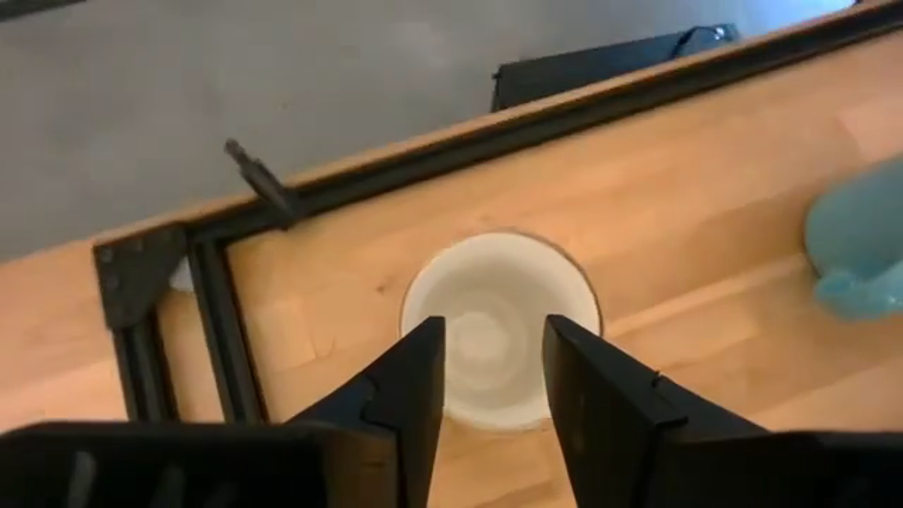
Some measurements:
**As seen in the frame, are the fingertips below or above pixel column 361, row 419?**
Above.

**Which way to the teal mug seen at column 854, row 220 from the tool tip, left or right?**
Right.

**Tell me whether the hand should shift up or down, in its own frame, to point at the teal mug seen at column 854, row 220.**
Down.

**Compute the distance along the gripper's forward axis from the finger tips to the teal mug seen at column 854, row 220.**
200 millimetres.

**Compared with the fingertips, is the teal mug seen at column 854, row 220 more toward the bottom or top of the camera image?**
Top.

